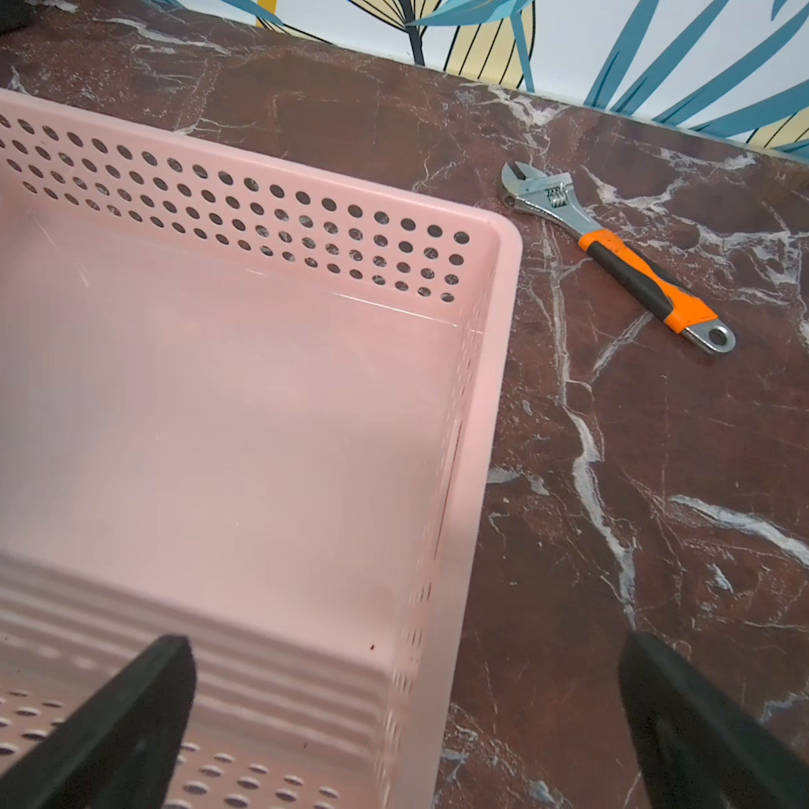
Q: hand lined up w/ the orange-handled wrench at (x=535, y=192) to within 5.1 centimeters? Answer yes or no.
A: no
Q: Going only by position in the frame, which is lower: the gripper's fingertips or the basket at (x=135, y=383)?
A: the gripper's fingertips
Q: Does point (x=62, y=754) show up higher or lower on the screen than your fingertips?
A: lower
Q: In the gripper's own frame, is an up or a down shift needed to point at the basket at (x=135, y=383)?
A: down
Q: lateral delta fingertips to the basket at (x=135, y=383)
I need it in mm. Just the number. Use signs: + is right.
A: -161
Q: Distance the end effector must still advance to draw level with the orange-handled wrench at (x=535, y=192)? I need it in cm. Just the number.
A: 31.1
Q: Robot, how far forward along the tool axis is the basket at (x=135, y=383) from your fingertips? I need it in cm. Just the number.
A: 17.9
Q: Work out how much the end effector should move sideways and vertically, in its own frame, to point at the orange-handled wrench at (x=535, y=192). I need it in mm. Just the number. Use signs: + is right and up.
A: 95, 64
